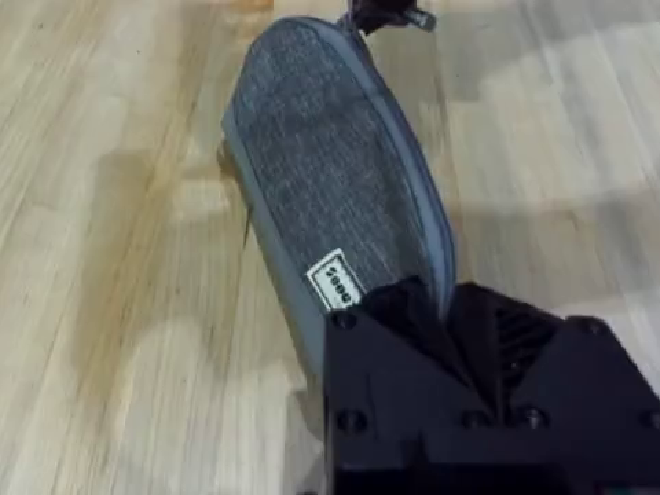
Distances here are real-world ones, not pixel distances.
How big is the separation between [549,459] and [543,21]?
45.7 cm

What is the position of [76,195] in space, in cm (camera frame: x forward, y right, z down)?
(30.4, -15.7, -3.2)

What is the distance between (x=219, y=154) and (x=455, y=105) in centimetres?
18.0

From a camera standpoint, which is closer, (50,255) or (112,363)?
(112,363)

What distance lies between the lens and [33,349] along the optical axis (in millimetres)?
252

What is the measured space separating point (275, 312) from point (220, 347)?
3.5cm

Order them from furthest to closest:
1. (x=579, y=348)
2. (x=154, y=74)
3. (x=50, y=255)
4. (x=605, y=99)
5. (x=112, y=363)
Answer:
(x=605, y=99), (x=154, y=74), (x=50, y=255), (x=112, y=363), (x=579, y=348)

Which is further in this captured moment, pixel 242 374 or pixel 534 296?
pixel 534 296

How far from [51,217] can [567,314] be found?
30.9 cm

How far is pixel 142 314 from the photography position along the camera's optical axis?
0.880 ft

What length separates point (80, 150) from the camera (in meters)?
0.32

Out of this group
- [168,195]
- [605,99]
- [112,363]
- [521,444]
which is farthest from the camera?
[605,99]

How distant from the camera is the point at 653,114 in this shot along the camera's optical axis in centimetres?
39.5

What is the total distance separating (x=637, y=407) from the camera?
10.5cm

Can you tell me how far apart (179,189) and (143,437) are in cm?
15.1

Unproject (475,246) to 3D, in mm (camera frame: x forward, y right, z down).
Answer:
(313, 90, 0)

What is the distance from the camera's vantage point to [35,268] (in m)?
0.28

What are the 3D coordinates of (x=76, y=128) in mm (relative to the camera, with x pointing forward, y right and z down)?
(334, -171, -80)

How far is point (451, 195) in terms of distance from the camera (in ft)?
1.09

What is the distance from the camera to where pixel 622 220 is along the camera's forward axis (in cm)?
33.6

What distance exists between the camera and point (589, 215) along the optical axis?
336 mm

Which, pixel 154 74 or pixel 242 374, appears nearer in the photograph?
pixel 242 374

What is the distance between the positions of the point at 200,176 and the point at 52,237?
94mm
